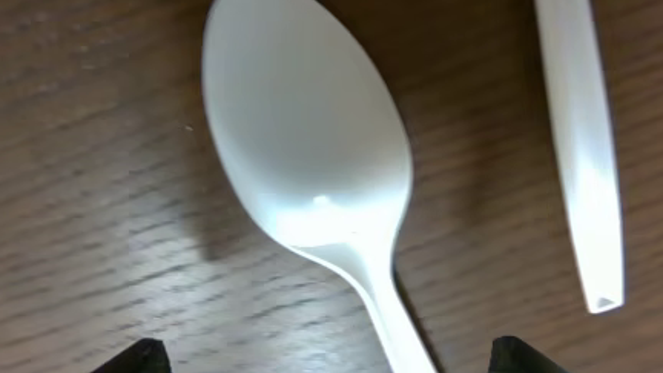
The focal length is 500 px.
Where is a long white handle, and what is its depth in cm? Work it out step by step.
Location: (568, 43)
Edge pixels: (551, 120), (608, 111)
Span in the image = sqrt((608 - 551)**2 + (120 - 111)**2) = 58 px
Actual span ~ 1.1 cm
Distance = focal length * actual span / span in the image = 500 * 1.1 / 58 = 9.5 cm
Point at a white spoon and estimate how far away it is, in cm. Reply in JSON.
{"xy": [310, 138], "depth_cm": 9.8}
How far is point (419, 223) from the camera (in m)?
0.115
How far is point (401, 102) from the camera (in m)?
0.104
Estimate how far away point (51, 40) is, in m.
0.097
